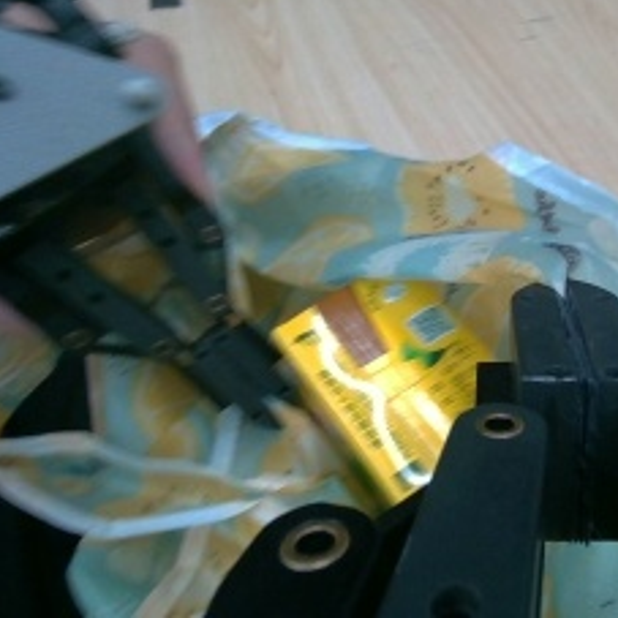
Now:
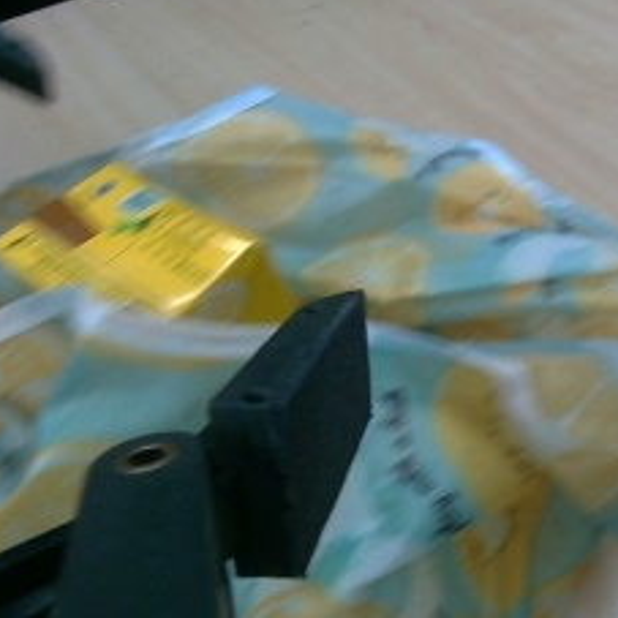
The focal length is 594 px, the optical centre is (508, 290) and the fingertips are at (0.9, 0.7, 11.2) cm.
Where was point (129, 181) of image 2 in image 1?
[414, 295]
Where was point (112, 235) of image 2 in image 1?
[404, 358]
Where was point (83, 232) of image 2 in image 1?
[374, 341]
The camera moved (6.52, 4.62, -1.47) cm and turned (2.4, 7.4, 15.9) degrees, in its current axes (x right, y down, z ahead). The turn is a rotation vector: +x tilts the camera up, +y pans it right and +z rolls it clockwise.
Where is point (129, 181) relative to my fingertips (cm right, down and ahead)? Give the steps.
Same point in image 1: (414, 295)
Lens distortion: small
Corrected for the turn = (414, 295) rotated by (-2.4, -7.4, -15.9) degrees = (343, 357)
Shift in x = 343 - 129 = 214 px
Pixels from centre = 343 - 508 = -165 px
Depth = (focal length × move right - pixels from centre × move ahead) / shift = (594 × 6.52 - (-165) × (-1.47)) / 214 = (3872.88 - 242.55) / 214 = 3630.33 / 214 = 17.0 cm
Right of the camera = (x - centre x) × depth / focal length = (129 - 508) × 17.0 / 594 = -10.8 cm
Down from the camera = (y - centre y) × depth / focal length = (181 - 290) × 17.0 / 594 = -3.1 cm
Offset = (right, down, depth) - fingertips = (-10.8, -3.1, 17.0) - (0.9, 0.7, 11.2) = (-11.7, -3.8, 5.8) cm
Between the fingers? no
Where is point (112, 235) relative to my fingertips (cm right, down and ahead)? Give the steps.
Same point in image 1: (404, 358)
Lens distortion: small
Corrected for the turn = (404, 358) rotated by (-2.4, -7.4, -15.9) degrees = (350, 423)
Shift in x = 350 - 112 = 238 px
Pixels from centre = 350 - 508 = -158 px
Depth = (focal length × move right - pixels from centre × move ahead) / shift = (594 × 6.52 - (-158) × (-1.47)) / 238 = (3872.88 - 232.26) / 238 = 3640.62 / 238 = 15.3 cm
Right of the camera = (x - centre x) × depth / focal length = (112 - 508) × 15.3 / 594 = -10.2 cm
Down from the camera = (y - centre y) × depth / focal length = (235 - 290) × 15.3 / 594 = -1.4 cm
Offset = (right, down, depth) - fingertips = (-10.2, -1.4, 15.3) - (0.9, 0.7, 11.2) = (-11.1, -2.1, 4.1) cm
Between the fingers? no
